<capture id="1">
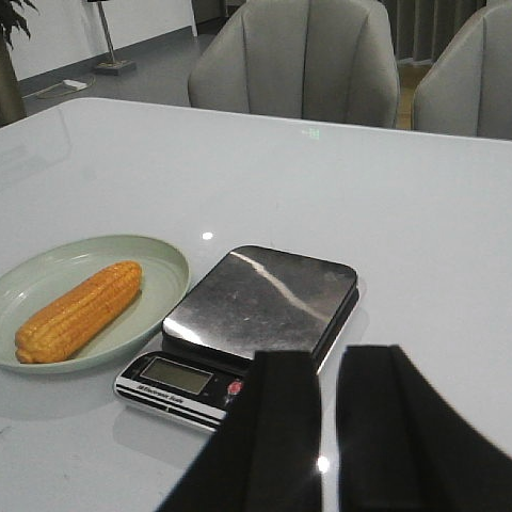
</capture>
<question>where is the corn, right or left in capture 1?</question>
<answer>left</answer>
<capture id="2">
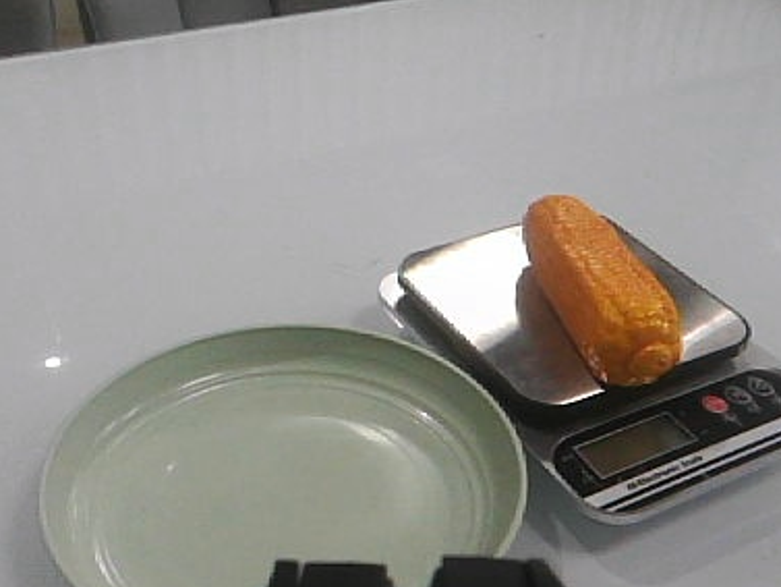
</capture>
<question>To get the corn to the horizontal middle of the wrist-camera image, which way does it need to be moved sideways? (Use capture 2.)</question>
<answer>left</answer>
